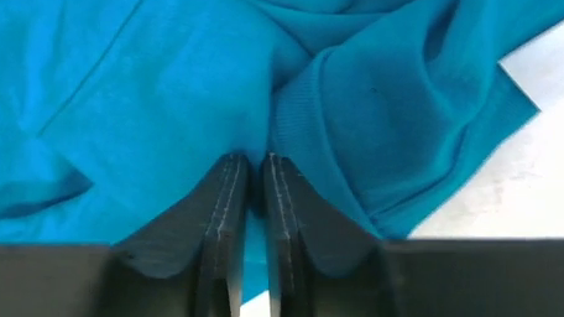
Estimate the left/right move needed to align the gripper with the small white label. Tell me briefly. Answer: 8.8 centimetres right, more or less.
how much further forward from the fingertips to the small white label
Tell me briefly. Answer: Around 1.4 centimetres forward.
